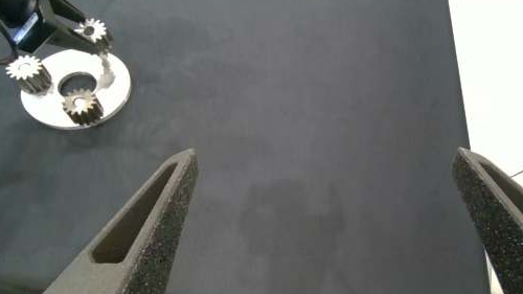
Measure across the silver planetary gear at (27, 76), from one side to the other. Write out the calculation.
True span ≈ 3.7 cm
Edges: (19, 84), (42, 65)
Apparent span = √((42 − 19)² + (84 − 65)²) = 30 px
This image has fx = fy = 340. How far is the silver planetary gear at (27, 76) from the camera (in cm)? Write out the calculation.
Distance from the camera = focal length × true span ÷ apparent span = 340 × 3.7 ÷ 30 = 41.9 cm
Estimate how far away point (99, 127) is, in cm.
45.4
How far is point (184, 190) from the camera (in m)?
0.112
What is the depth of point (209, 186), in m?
0.436
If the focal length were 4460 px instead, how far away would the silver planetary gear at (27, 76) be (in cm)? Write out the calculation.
Distance from the camera = focal length × true span ÷ apparent span = 4460 × 3.7 ÷ 30 = 550.1 cm
